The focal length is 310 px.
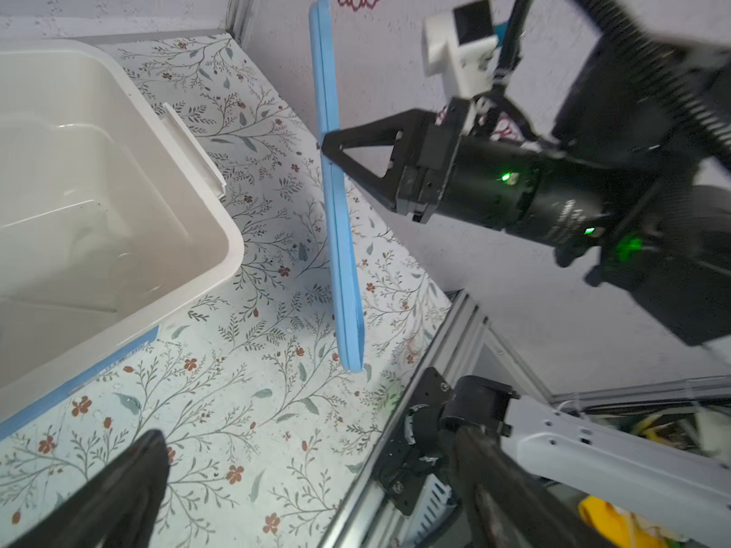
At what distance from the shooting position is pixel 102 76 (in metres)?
0.232

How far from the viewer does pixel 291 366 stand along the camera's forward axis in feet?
1.328

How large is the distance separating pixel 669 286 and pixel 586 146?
0.282ft

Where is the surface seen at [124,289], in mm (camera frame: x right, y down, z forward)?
(-280, 18, 317)

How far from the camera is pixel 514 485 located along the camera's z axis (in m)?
0.074

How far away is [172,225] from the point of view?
275 mm

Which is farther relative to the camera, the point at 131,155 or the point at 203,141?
the point at 203,141

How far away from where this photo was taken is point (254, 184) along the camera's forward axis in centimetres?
48.8

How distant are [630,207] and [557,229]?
0.119 ft

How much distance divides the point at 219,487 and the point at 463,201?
35.1 cm

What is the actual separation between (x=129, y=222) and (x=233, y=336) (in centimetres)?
18.0

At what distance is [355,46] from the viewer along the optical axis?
57.1cm

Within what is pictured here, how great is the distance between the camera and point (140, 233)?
0.322m

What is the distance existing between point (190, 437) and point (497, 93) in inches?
16.13

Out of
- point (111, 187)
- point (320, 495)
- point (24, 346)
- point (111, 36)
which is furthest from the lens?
point (111, 36)

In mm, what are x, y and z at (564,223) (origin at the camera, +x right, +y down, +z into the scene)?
(128, -31, 225)

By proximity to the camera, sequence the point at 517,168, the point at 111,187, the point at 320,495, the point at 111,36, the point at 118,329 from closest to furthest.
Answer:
the point at 118,329, the point at 517,168, the point at 111,187, the point at 320,495, the point at 111,36

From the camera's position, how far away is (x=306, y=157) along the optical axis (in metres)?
0.585

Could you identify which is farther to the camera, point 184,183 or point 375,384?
point 375,384

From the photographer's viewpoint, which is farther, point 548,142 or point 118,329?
point 548,142

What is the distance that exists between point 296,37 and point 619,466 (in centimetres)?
77.4

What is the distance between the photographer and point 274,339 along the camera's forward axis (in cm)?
40.6

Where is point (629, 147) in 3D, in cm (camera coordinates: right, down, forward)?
(14.1, -6.5, 19.3)
